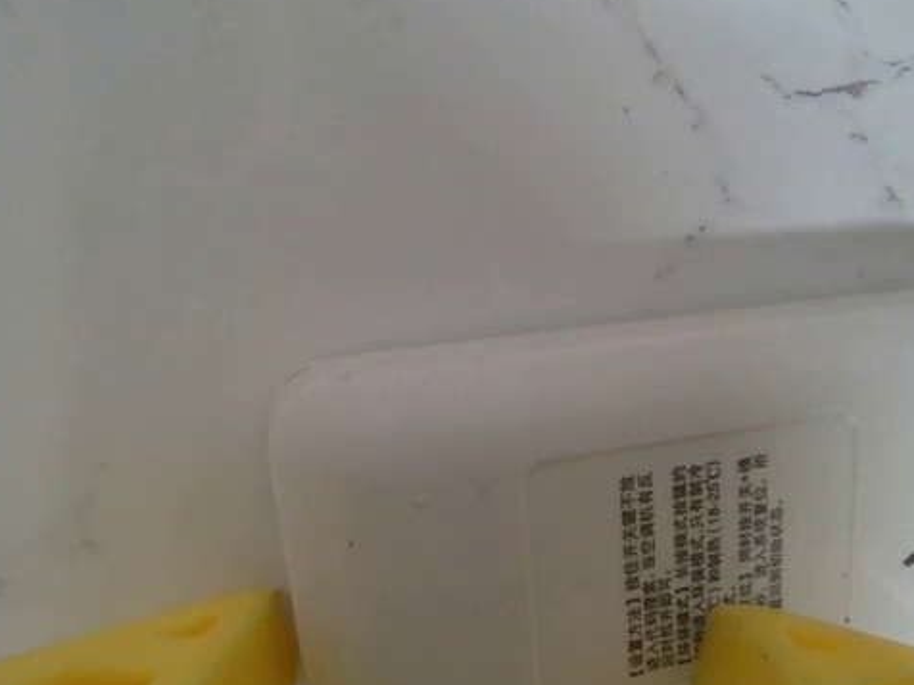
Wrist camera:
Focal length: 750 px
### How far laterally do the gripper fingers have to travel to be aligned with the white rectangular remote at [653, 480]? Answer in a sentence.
Relative to the jaws, the side-to-side position of the white rectangular remote at [653, 480] is 1.7 centimeters right.

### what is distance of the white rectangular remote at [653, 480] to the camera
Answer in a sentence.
Looking through the camera, the white rectangular remote at [653, 480] is about 8.4 centimeters away.

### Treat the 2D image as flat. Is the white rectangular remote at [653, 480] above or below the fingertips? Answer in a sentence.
In the 2D image, the white rectangular remote at [653, 480] is above the fingertips.

